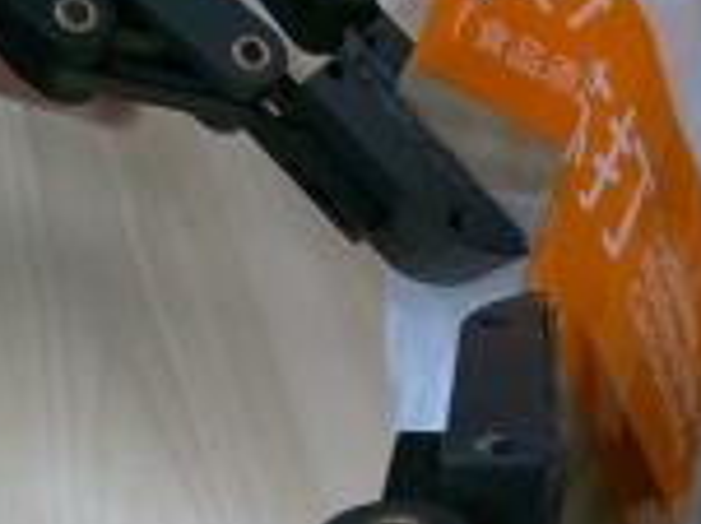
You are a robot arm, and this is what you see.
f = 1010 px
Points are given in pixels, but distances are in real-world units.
Distance (pixel (99, 243), pixel (364, 447)): 0.099 m.
depth to pixel (378, 345): 0.238 m.
relative depth pixel (118, 377) wrt pixel (517, 368): 0.164 m.
